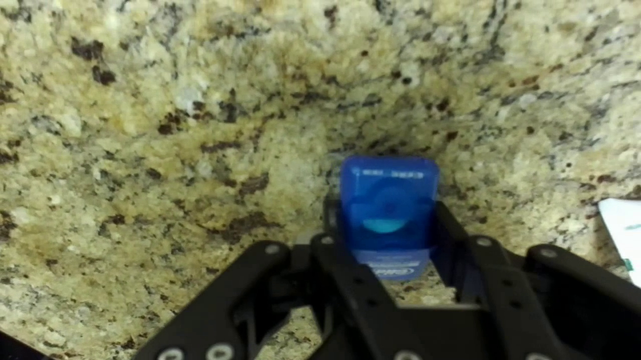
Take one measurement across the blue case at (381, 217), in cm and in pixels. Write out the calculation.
Actual span: about 3.8 cm
Endpoints: (340, 215), (431, 220)
Apparent span = sqrt((431 - 340)^2 + (220 - 215)^2) = 91 px
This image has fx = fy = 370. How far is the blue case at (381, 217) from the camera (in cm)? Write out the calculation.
Distance from the camera = focal length * actual span / apparent span = 370 * 3.8 / 91 = 15.5 cm
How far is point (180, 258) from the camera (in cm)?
19.7
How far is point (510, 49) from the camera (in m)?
0.141
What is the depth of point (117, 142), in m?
0.164
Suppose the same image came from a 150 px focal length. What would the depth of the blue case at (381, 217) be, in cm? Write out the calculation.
Distance from the camera = focal length * actual span / apparent span = 150 * 3.8 / 91 = 6.3 cm
